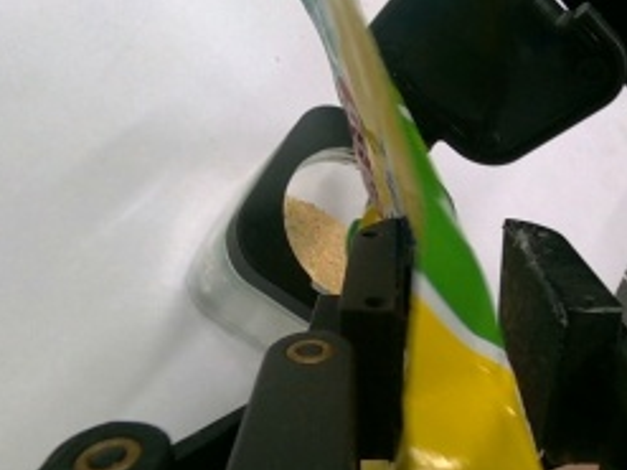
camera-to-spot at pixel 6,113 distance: 0.242 m
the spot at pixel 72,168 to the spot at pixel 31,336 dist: 0.070 m
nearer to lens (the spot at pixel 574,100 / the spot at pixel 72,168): The spot at pixel 574,100
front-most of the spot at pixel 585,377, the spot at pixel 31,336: The spot at pixel 585,377
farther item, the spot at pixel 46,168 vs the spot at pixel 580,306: The spot at pixel 46,168
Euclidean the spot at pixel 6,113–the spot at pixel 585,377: 0.242 m
